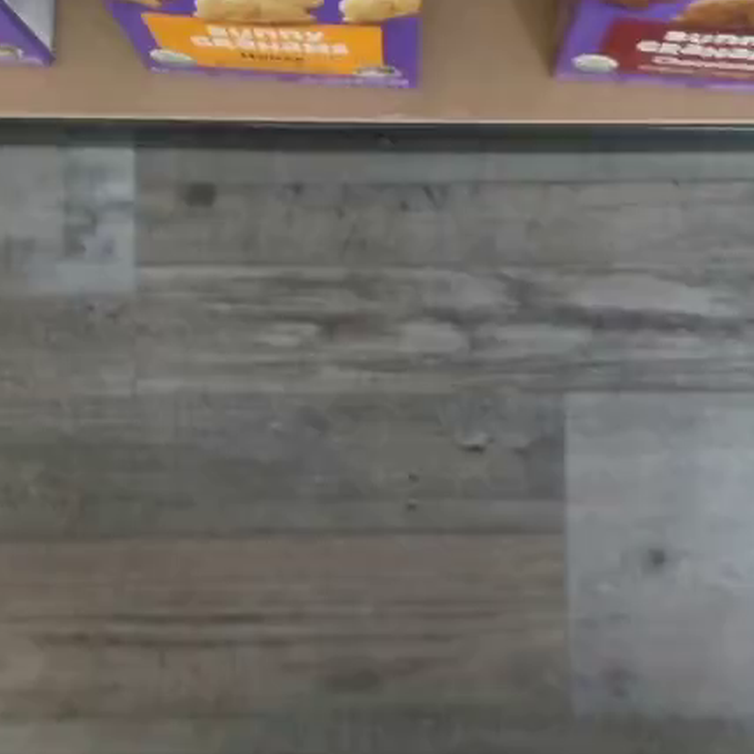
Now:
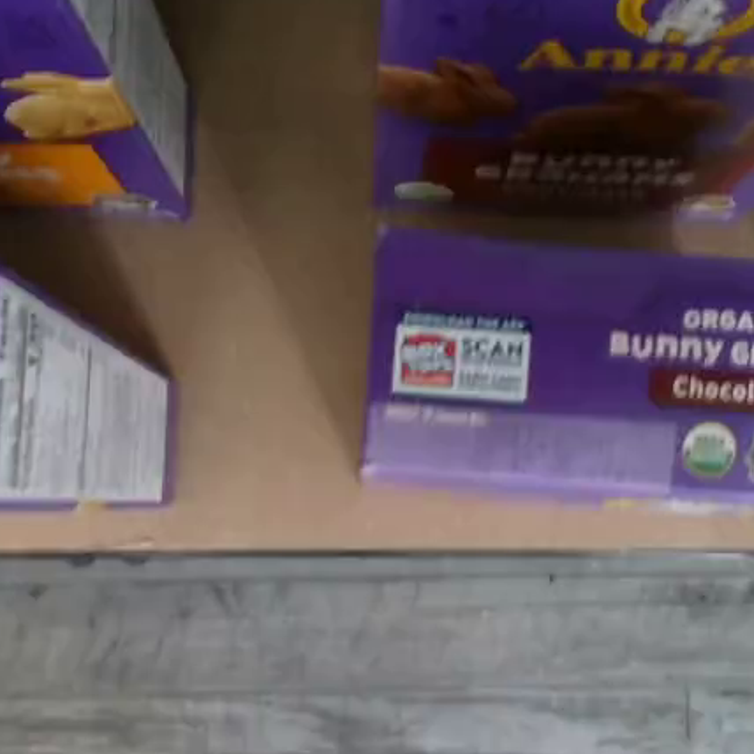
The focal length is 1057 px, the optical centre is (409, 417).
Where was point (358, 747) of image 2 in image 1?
[532, 304]
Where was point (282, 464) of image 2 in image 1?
[495, 58]
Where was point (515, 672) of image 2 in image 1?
[648, 251]
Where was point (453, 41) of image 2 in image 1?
out of view
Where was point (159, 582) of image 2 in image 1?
[386, 183]
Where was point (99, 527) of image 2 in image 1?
[367, 102]
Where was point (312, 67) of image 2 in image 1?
out of view
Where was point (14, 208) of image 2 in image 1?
out of view
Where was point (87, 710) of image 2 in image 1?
[337, 274]
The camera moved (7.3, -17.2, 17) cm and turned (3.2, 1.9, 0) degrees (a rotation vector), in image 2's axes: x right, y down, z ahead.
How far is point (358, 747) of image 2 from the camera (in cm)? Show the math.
Match in image 1: (532, 304)
Lens distortion: small
Without the rotation = (532, 304) rotated by (-3.2, -1.9, 0) degrees = (496, 364)
Shift in y = 364 - 747 = -383 px
Pixels from centre = 364 - 417 = -53 px
Depth = (focal length * move down - pixels from centre * move ahead) / shift = (1057 * (-17.2) - (-53) * 17) / (-383) = (-18180.4 - (-901)) / (-383) = -17279.4 / (-383) = 45.1 cm
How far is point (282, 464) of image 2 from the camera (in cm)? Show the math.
Match in image 1: (495, 58)
Lens distortion: small
Without the rotation = (495, 58) rotated by (-3.2, -1.9, 0) degrees = (459, 123)
Shift in y = 123 - 464 = -341 px
Pixels from centre = 123 - 417 = -294 px
Depth = (focal length * move down - pixels from centre * move ahead) / shift = (1057 * (-17.2) - (-294) * 17) / (-341) = (-18180.4 - (-4998)) / (-341) = -13182.4 / (-341) = 38.7 cm
